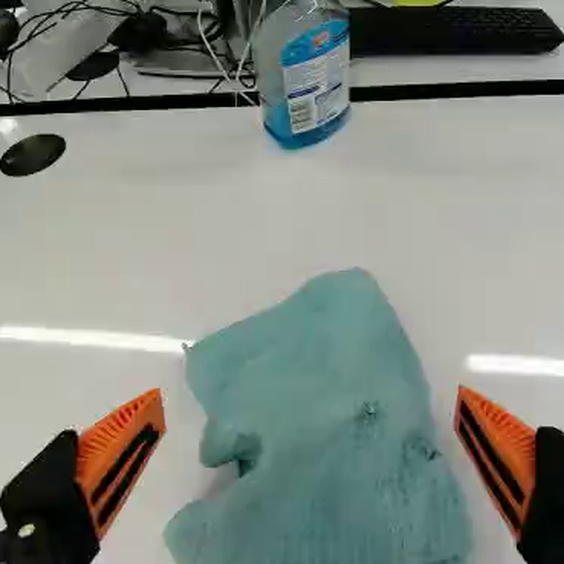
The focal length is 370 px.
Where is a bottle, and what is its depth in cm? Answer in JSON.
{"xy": [301, 34], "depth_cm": 35.7}
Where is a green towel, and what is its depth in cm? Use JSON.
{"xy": [329, 555], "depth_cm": 19.9}
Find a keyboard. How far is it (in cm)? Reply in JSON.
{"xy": [384, 31], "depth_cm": 52.1}
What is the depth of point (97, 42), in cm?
59.9
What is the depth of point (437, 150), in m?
0.431
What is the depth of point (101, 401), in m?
0.304
